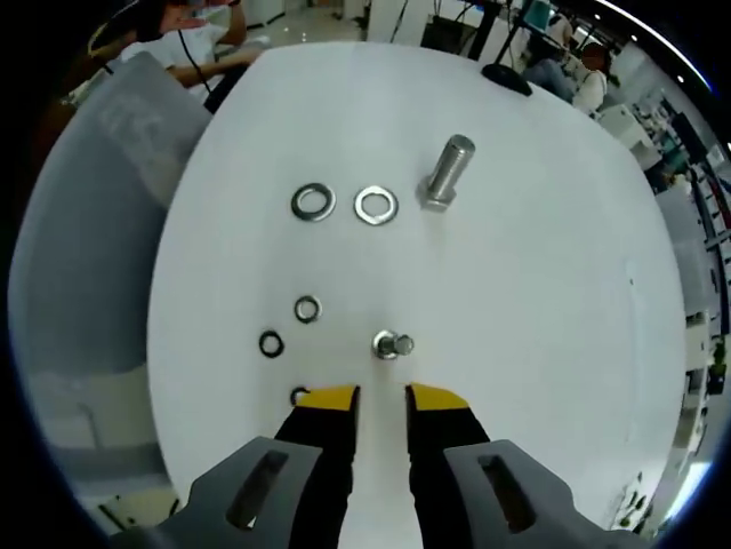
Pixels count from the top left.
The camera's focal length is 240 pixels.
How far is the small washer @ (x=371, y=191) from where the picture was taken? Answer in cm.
18.7
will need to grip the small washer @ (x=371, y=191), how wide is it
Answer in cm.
3.4
